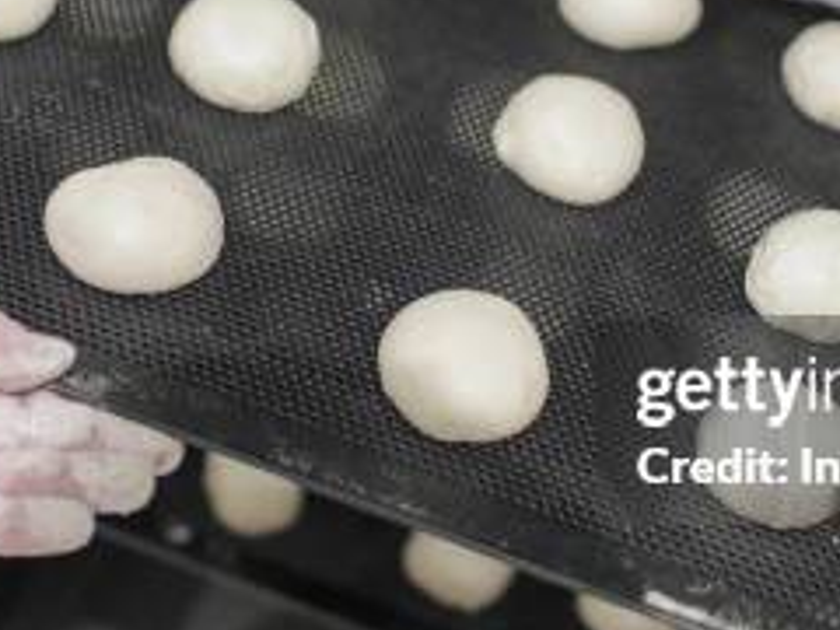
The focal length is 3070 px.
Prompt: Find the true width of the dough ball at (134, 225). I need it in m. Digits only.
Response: 0.061

